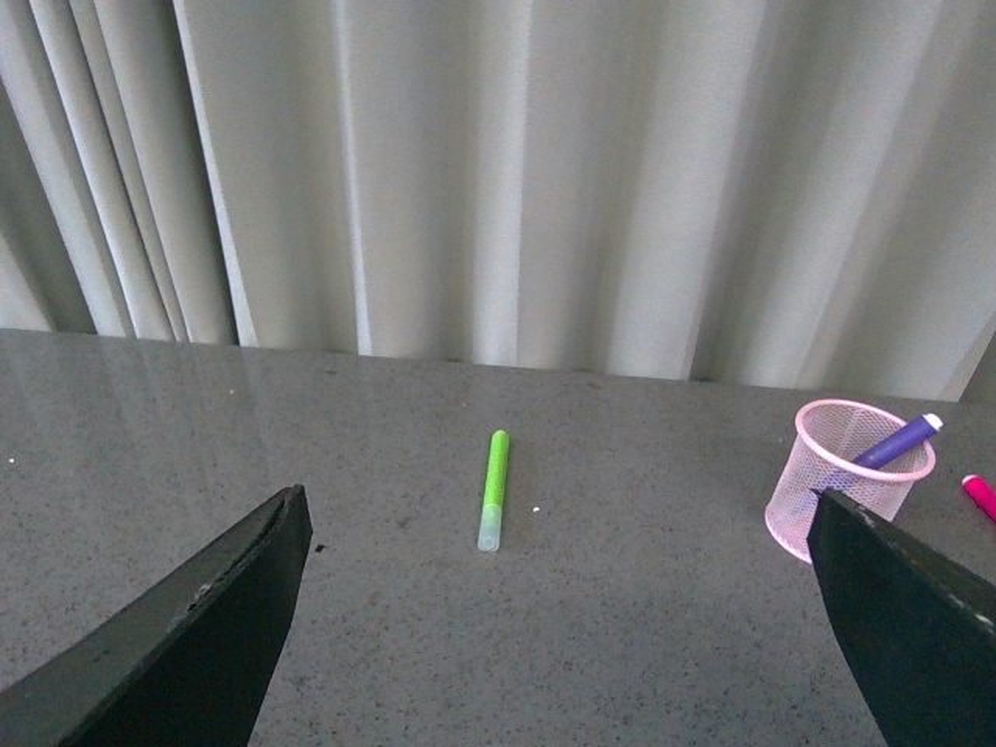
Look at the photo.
How far are you from the green marker? Measure from the fingertips.
A. 38.6 centimeters
B. 18.3 centimeters
C. 171.5 centimeters
D. 81.3 centimeters
A.
